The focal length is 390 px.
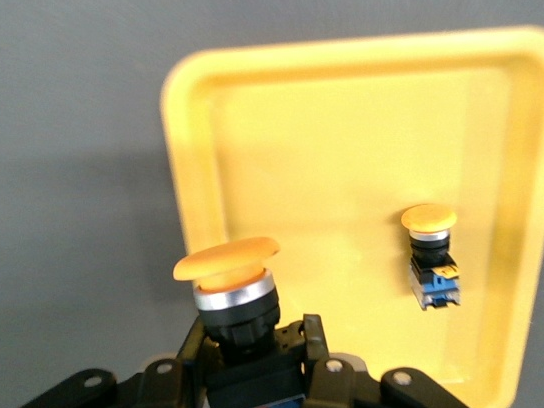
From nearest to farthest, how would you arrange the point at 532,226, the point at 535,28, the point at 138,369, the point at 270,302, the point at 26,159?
the point at 270,302 < the point at 535,28 < the point at 532,226 < the point at 26,159 < the point at 138,369

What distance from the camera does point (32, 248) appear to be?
0.339m

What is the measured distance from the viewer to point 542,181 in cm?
26.6

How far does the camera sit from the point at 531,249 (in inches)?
11.23

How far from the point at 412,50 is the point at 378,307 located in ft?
0.702

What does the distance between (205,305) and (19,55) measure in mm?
260

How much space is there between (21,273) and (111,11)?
0.242 m

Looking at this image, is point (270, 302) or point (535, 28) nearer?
point (270, 302)

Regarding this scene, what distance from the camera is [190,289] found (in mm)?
346

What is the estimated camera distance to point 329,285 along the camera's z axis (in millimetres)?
336

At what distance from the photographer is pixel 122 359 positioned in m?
0.379

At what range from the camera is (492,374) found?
0.340 metres

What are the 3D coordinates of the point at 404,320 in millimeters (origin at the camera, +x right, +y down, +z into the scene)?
(119, 105, 346)

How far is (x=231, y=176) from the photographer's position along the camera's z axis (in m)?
0.304

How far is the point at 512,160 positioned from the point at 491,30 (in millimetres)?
93

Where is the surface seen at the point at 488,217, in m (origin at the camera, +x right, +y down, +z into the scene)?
(0.173, 0.011, 0.306)

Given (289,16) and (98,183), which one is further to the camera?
(98,183)

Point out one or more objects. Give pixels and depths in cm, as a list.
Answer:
- yellow button (234, 284): 13.8 cm
